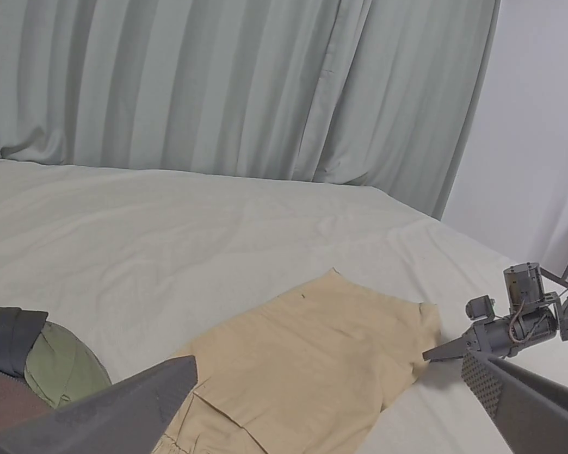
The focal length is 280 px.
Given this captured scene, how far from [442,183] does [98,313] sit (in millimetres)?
2211

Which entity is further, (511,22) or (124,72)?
(511,22)

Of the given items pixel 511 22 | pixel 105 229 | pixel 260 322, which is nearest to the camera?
pixel 260 322

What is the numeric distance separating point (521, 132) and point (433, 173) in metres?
0.764

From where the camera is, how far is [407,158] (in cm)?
172.5

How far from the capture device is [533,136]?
151.8cm

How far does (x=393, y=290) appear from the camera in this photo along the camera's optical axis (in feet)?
1.887

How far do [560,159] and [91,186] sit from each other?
2720 mm

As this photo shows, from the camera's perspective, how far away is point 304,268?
600 millimetres

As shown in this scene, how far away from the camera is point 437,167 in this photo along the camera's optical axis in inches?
72.66

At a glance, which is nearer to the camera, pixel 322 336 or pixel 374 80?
pixel 322 336

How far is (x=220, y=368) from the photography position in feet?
0.911

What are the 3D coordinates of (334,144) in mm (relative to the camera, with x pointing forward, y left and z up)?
(1438, -261, 435)

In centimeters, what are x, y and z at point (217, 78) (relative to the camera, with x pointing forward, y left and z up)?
(104.1, 27.6, 58.9)

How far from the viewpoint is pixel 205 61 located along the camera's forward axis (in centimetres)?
99.1

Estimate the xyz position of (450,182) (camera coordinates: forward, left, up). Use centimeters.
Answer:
(191.8, -127.5, 34.4)

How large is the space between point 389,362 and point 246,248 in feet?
1.287

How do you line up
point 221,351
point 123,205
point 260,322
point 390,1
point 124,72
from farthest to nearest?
point 390,1
point 124,72
point 123,205
point 260,322
point 221,351

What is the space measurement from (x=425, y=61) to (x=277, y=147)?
1063mm

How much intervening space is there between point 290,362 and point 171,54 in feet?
3.599

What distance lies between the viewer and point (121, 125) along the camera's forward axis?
0.966 metres

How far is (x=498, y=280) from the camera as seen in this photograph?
2.341ft

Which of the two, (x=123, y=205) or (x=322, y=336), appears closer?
(x=322, y=336)
